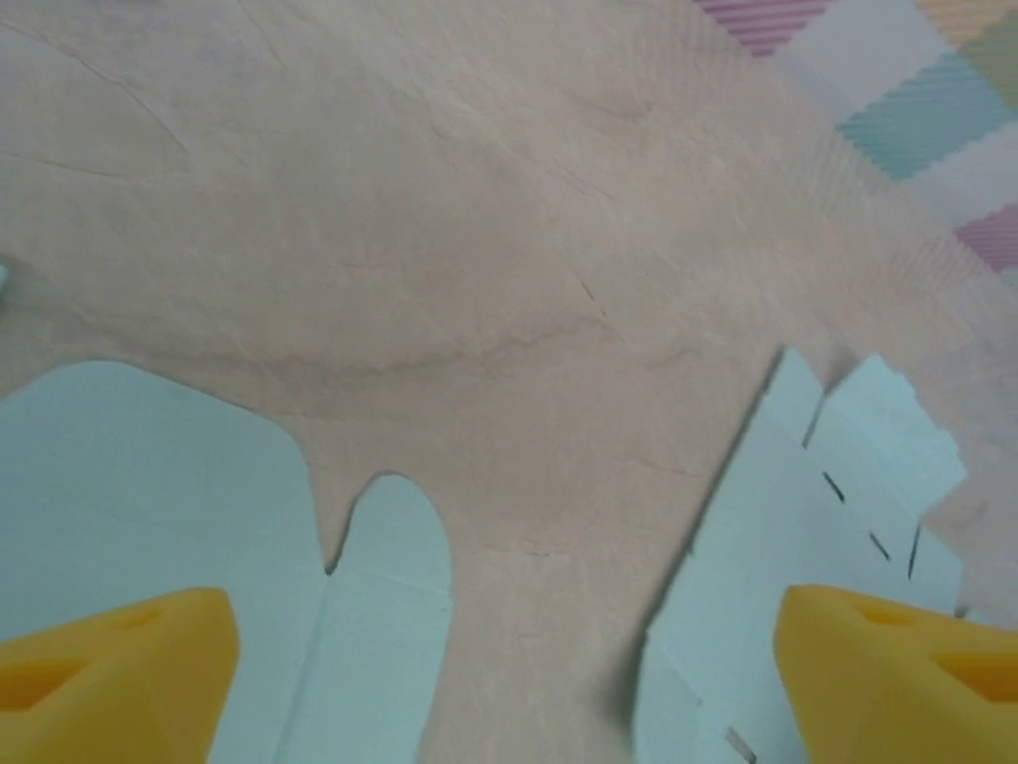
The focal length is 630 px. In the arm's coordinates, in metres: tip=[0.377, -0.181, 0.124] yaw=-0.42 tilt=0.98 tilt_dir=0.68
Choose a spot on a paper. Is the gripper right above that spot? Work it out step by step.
Paper: at (147, 489)
Where the gripper would land: (295, 626)
Offset right in the picture ≈ -0.043 m
Offset up in the picture ≈ 0.033 m
Picture right, in the arm's axes = (cos(yaw), sin(yaw)) = (cos(-0.42), sin(-0.42)) = (0.913, -0.408)
Picture up, in the arm's axes = (-sin(yaw), cos(yaw)) = (0.408, 0.913)
Move = offset right × picture right + offset up × picture up = -0.043 × (0.913, -0.408) + 0.033 × (0.408, 0.913) = (-0.026, 0.048) m
New position = tip + move = (0.377, -0.181) + (-0.026, 0.048) = (0.351, -0.133) m
Distance to move = √((-0.026)² + 0.048²) = 0.055 m
Lined up (within 0.02 m)? 0.055 ≥ 0.02, so no
